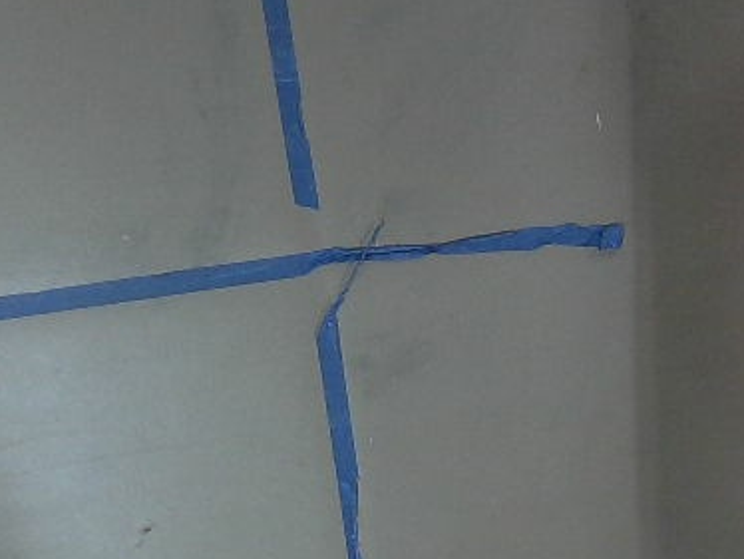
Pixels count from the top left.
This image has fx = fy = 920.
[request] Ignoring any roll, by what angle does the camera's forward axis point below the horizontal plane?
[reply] Approx. 80°.
